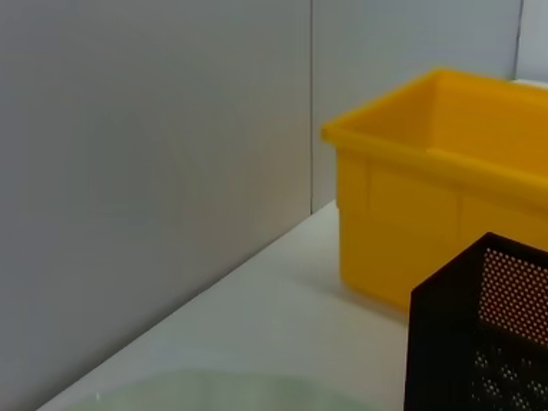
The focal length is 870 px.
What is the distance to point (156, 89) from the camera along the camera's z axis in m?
0.515

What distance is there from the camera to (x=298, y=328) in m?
0.563

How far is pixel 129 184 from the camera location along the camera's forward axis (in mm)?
518

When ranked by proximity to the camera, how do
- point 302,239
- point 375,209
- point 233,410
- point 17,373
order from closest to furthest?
point 233,410 → point 17,373 → point 375,209 → point 302,239

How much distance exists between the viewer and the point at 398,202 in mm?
535

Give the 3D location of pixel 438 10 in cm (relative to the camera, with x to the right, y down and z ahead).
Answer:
(14.9, -17.7, 79.6)

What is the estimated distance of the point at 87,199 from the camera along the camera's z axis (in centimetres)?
49.3

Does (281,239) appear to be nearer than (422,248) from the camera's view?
No

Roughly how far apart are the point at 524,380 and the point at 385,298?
213mm

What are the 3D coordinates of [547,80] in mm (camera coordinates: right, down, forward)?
(302, -138, 982)

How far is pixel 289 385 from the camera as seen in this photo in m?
0.425

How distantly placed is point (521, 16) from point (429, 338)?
662 mm

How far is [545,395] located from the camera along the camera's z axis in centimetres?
36.6

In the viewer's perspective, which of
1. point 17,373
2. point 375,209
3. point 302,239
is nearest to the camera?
point 17,373

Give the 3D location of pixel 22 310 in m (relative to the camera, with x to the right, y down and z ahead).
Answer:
(-0.138, 0.057, 0.476)

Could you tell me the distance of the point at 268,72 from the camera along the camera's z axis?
60.3cm

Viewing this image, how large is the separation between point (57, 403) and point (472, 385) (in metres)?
0.246

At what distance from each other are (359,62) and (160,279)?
0.255 m

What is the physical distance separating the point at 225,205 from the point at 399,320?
0.460 feet

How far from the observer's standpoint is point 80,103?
0.469m

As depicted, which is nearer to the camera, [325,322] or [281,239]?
[325,322]

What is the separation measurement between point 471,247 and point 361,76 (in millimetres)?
307

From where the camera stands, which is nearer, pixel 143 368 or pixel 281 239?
pixel 143 368
